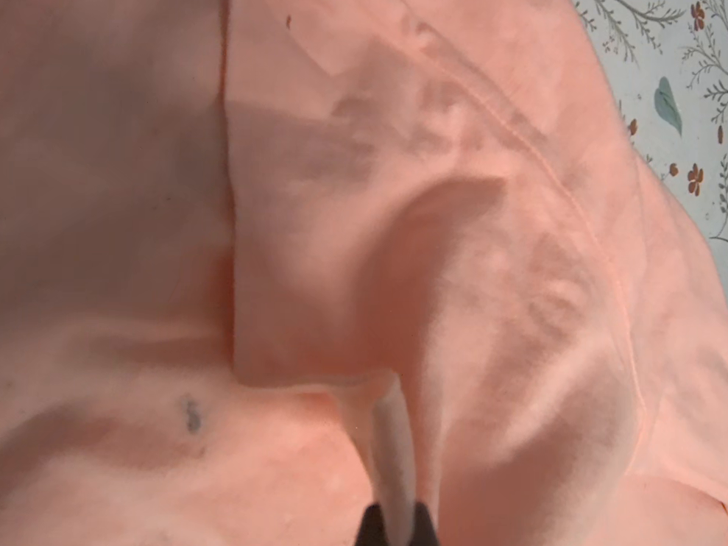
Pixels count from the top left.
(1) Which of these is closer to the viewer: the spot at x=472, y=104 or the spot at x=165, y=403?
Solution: spot at x=165, y=403
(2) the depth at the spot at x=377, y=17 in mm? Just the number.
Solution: 141
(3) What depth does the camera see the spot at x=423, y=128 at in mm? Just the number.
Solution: 147
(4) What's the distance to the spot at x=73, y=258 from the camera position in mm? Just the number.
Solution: 117
